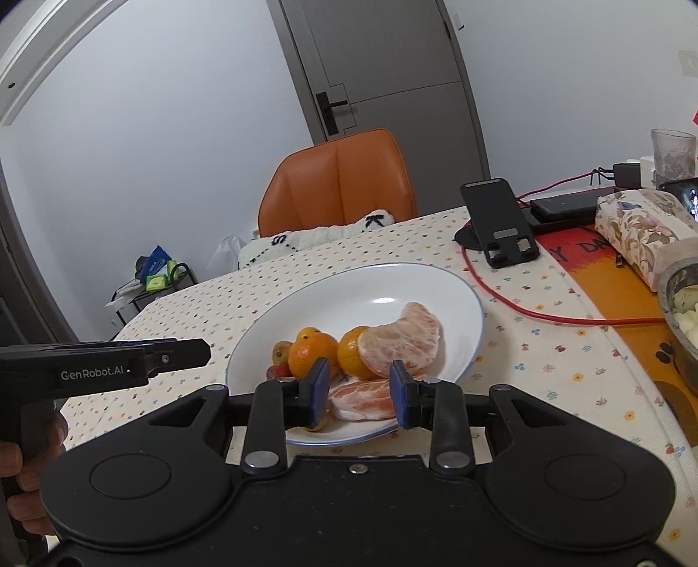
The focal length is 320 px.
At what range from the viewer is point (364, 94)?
144.4cm

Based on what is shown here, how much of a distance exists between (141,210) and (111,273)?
0.605m

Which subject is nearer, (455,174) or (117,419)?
(117,419)

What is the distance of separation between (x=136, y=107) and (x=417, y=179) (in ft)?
5.672

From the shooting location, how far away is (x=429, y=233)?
0.452 meters

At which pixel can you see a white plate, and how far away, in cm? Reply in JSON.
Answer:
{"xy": [419, 284], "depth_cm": 29.1}

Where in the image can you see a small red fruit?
(276, 372)

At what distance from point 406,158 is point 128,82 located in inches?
69.33

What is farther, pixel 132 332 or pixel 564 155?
pixel 564 155

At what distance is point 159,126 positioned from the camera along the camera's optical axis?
57.01 inches

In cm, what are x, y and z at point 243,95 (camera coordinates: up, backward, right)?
(101.1, -142.0, -60.9)

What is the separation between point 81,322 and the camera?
6.583 feet

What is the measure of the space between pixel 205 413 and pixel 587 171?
1.091 metres

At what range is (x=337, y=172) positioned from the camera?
32.89 inches

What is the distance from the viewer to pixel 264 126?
151.2 cm

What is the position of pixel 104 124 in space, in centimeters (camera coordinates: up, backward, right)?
(102.7, -138.3, -160.3)

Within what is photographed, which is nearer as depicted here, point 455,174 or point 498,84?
point 498,84

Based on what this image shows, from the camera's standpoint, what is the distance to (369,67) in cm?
137.4

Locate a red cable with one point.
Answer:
(524, 312)

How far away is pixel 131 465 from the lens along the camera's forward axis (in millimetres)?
44

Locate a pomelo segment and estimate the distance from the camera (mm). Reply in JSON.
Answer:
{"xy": [362, 399], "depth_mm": 192}
